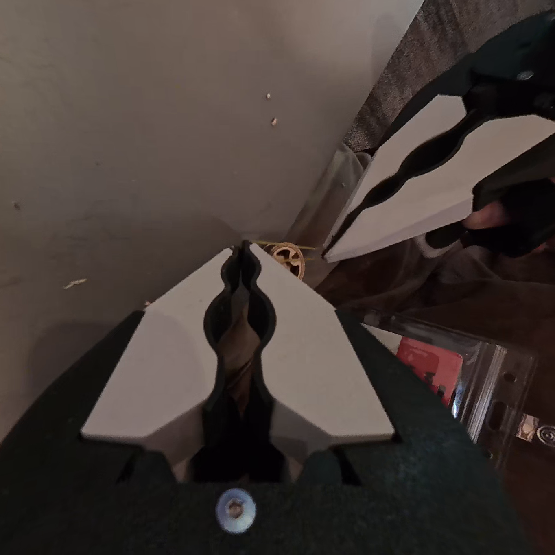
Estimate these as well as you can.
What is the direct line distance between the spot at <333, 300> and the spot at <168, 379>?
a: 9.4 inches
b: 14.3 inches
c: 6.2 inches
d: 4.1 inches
c
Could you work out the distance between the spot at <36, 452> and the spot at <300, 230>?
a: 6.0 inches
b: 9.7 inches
a
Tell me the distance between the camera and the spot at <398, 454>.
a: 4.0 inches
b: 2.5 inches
b
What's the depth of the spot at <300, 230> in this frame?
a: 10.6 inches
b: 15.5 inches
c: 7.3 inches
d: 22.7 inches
c
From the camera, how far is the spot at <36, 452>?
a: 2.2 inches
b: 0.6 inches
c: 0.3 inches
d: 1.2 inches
a
